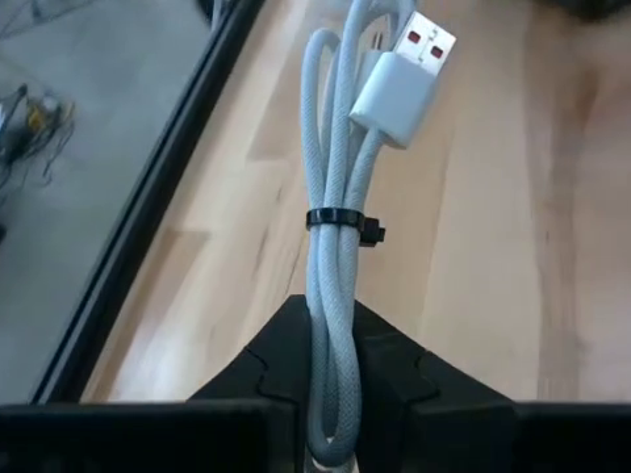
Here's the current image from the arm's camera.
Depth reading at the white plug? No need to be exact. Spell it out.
Ten centimetres
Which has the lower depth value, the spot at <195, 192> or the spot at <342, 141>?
The spot at <342, 141>
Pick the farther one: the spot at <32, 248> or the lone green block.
Lone green block not found
